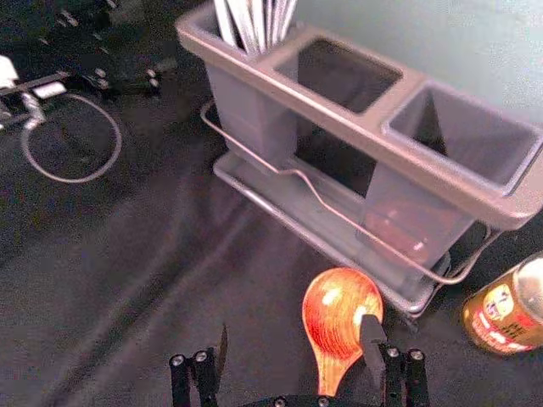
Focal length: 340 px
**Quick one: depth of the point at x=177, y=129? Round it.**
about 40 cm

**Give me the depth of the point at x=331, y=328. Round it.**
about 26 cm

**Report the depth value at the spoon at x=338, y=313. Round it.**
about 26 cm

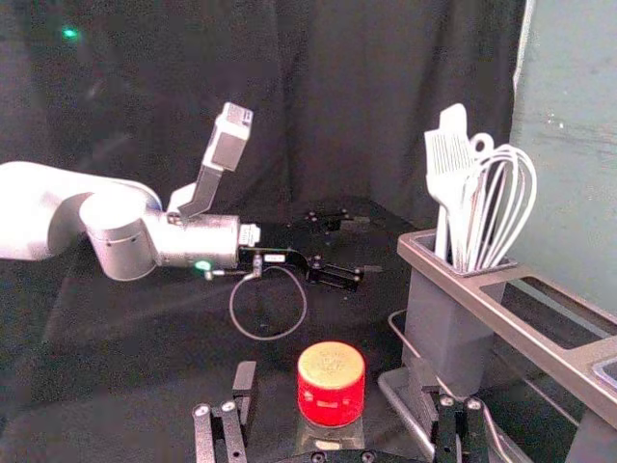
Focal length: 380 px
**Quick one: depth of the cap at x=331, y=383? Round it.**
about 15 cm

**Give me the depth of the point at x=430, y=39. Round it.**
about 77 cm

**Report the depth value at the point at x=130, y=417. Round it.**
about 35 cm

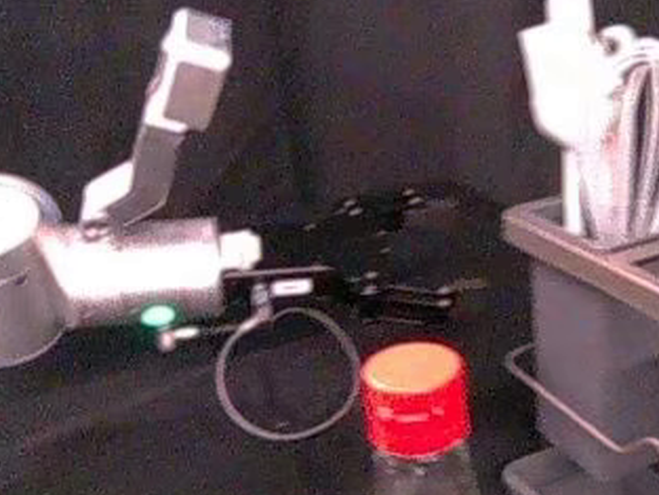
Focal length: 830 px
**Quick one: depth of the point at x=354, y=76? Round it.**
about 92 cm

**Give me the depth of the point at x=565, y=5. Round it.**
about 38 cm

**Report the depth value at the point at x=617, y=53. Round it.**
about 35 cm

